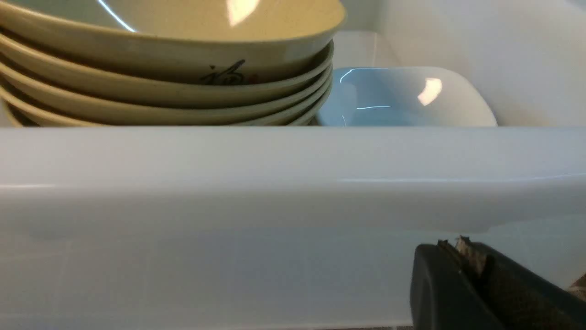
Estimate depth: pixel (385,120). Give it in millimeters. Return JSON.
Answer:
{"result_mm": 322}
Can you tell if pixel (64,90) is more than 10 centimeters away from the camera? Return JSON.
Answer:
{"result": true}
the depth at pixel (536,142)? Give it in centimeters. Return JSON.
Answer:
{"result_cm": 13.4}
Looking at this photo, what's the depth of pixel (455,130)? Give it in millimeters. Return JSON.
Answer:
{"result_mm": 136}
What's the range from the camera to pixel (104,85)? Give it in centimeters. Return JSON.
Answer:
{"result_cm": 19.6}
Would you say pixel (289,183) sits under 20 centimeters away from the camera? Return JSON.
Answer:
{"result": true}
